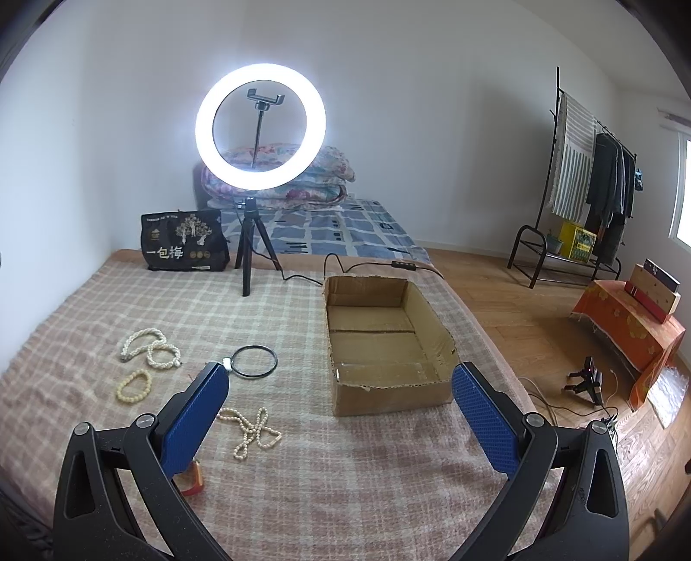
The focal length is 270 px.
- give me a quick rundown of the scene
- A bedroom with two blue-padded gripper fingers reaching over a surface covered by a checked blanket. On it are beaded strands, a dark ring, an open cardboard box, a black printed bag and a lit ring light on a stand. Behind are folded bedding on a bed, a clothes rack and a small table with an orange cover on a wood floor.
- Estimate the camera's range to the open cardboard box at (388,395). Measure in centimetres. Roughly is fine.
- Looks like 28 cm.
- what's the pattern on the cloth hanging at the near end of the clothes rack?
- light and grey stripes
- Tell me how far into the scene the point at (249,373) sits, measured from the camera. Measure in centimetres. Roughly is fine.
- Roughly 35 cm.
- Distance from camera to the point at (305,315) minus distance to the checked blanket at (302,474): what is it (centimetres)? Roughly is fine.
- 26 cm.
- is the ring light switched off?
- No, it's lit up bright white.
